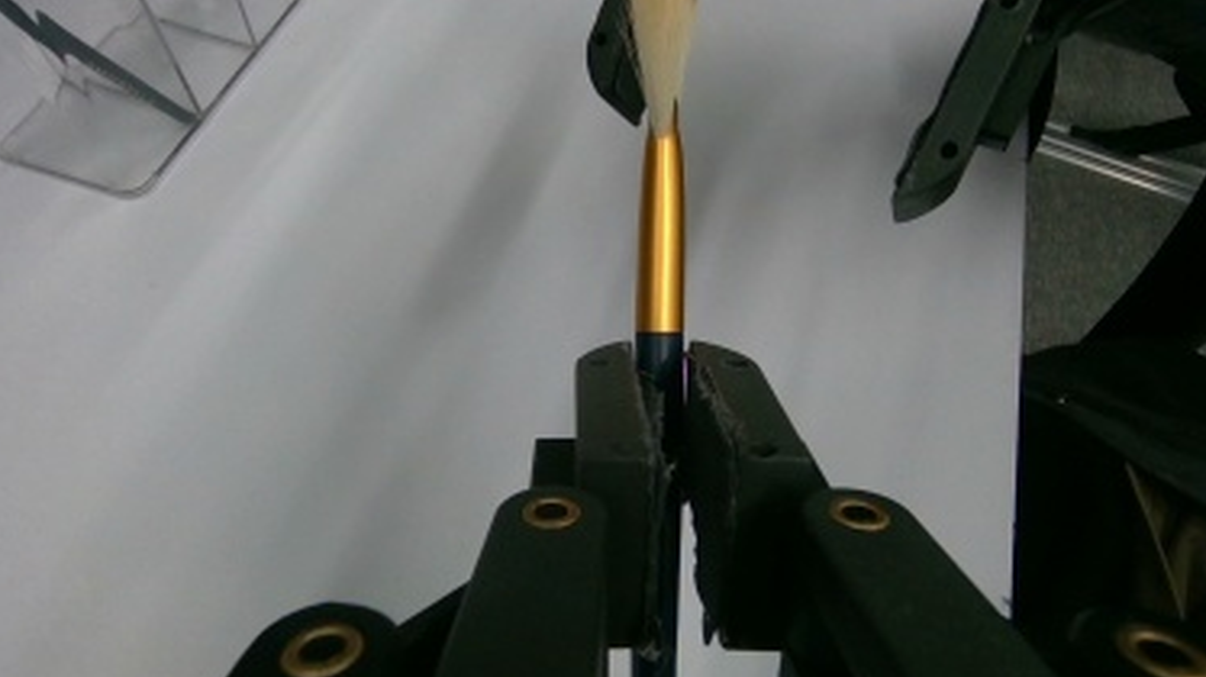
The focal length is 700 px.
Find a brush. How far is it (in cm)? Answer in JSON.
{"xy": [672, 11], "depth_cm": 9.2}
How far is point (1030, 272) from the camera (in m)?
1.176
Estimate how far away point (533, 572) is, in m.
0.062
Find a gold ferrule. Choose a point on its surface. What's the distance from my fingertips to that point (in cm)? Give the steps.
Where the fingertips would meet: pixel (659, 404), depth ~ 11.4 cm
Gold ferrule: pixel (662, 162), depth ~ 9.7 cm
Forward = object depth - fingertip depth = 9.7 - 11.4 = -1.7 cm
Right of the fingertips ~ -0.1 cm
Down from the fingertips ~ -3.4 cm
Straight-line distance = sqrt(forward**2 + right**2 + down**2) = sqrt((-1.7)**2 + (-0.1)**2 + (-3.4)**2) = 3.8 cm
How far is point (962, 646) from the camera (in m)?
0.053
